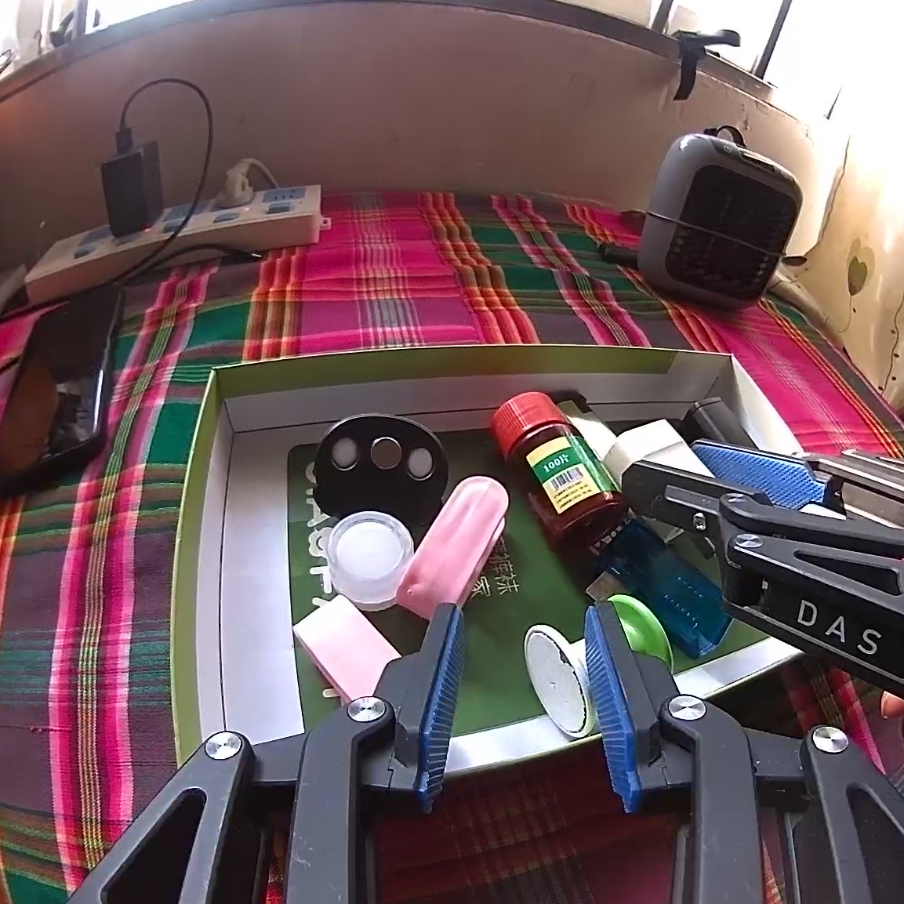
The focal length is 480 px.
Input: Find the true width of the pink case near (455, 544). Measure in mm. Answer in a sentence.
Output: The pink case near (455, 544) has a width of 19 millimetres.
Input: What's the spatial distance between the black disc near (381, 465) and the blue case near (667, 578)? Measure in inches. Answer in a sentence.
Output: Between the black disc near (381, 465) and the blue case near (667, 578), the distance is 4.1 inches.
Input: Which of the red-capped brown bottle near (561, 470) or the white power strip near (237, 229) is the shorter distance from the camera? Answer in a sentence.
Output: Of the red-capped brown bottle near (561, 470) and the white power strip near (237, 229), the lower depth value goes to the red-capped brown bottle.
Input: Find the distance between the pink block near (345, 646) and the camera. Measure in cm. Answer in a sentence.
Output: The z-distance from the camera to the pink block near (345, 646) is 11.4 centimetres.
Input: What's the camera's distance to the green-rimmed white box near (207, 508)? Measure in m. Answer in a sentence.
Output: From the viewpoint of this photo, the green-rimmed white box near (207, 508) is 0.136 metres away.
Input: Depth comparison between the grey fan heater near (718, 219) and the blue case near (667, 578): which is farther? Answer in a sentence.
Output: Seen from the camera, of the grey fan heater near (718, 219) and the blue case near (667, 578) the further one is the grey fan heater.
